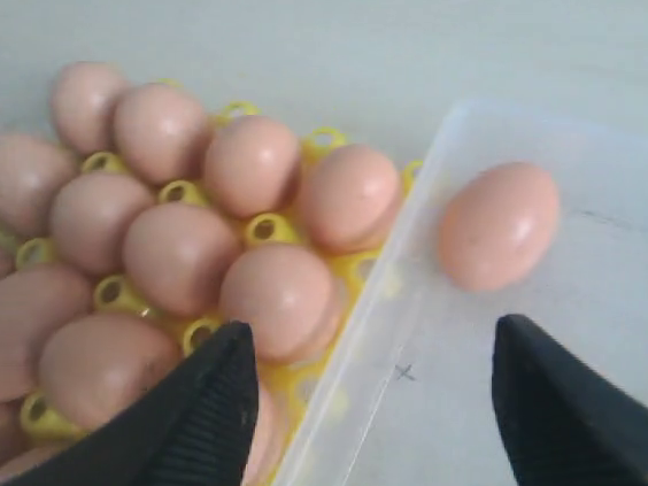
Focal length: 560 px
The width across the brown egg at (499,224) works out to 0.06 m.
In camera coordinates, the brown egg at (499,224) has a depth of 0.22 m.
